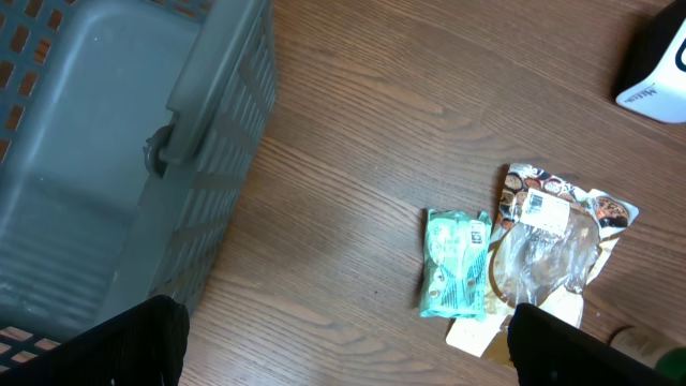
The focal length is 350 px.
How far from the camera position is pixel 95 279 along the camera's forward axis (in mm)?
370

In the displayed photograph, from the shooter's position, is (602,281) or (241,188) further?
(602,281)

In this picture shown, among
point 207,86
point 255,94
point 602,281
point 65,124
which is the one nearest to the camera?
point 207,86

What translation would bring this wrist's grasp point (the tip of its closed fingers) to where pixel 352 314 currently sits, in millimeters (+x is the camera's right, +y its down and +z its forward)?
(10, 107, 312)

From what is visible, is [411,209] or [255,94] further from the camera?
[411,209]

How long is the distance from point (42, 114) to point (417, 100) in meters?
0.411

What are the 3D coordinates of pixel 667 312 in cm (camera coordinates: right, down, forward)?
(39.5, 14.5, 42.2)

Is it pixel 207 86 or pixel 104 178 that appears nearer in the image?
pixel 207 86

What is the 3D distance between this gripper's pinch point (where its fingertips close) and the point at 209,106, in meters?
0.097

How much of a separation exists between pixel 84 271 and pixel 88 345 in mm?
386

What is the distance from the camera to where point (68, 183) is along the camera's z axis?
0.370 metres

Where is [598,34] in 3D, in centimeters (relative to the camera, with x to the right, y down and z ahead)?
(31.4, -19.7, 42.5)

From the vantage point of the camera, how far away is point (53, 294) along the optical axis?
1.200 ft

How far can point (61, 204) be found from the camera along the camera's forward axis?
368mm

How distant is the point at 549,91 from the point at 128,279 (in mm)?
467

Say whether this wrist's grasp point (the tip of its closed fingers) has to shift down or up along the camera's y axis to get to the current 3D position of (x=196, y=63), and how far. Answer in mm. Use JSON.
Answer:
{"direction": "up", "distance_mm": 86}

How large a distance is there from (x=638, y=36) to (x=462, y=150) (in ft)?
0.864

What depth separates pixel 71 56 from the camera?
0.372 metres

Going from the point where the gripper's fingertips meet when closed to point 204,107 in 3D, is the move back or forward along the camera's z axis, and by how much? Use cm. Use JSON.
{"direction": "forward", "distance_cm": 4.2}

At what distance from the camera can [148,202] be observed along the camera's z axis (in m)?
0.155

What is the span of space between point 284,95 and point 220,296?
24.5 centimetres

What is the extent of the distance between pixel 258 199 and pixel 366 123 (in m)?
0.154

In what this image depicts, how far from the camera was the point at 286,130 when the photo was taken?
1.336 feet

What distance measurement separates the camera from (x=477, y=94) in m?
0.417

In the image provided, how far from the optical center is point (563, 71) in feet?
1.385

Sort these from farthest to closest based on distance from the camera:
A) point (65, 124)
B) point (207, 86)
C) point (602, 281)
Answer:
point (602, 281) → point (65, 124) → point (207, 86)

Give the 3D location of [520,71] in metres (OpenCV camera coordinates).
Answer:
(0.214, -0.149, 0.420)
